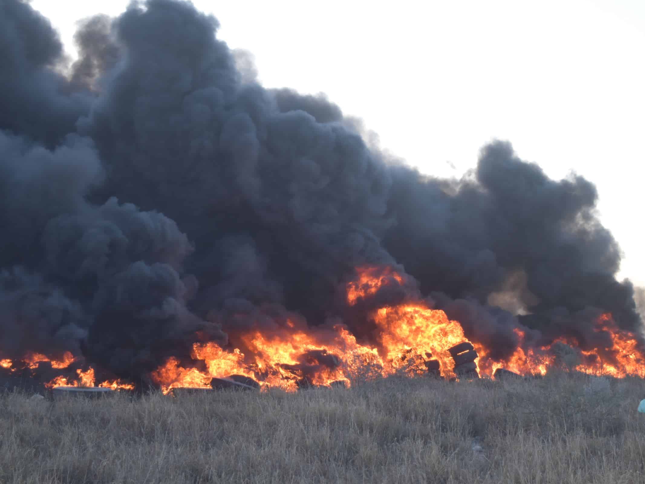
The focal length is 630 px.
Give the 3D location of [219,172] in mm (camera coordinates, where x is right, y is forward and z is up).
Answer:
(-4356, 27139, 2964)

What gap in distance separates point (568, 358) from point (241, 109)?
56.0 feet

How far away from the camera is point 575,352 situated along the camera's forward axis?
24753mm

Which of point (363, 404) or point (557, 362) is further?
point (557, 362)

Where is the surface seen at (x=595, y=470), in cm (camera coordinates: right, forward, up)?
(294, 654, -246)

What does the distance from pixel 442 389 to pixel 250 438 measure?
23.1ft

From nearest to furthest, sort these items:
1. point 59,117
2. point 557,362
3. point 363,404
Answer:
point 363,404 → point 557,362 → point 59,117

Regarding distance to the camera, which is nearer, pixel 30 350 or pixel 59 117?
pixel 30 350

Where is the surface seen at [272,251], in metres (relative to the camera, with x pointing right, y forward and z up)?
(-2.26, 28.68, -0.42)

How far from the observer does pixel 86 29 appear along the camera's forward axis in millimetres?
32676

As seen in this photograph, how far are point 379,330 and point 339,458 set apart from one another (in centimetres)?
1647

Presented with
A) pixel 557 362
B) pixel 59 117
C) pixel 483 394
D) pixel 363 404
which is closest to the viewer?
pixel 363 404

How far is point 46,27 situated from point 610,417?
99.7 ft

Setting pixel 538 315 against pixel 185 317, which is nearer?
pixel 185 317

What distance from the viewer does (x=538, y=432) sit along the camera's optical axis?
9431 mm

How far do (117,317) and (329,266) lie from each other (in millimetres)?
8830

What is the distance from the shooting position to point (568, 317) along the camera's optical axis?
28678mm

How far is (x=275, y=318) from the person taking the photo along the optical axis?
24422mm

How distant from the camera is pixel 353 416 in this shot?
10063 mm

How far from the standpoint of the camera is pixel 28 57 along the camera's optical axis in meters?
30.4

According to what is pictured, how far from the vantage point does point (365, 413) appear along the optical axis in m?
10.3

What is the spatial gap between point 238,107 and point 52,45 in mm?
10510

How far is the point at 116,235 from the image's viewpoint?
22682mm
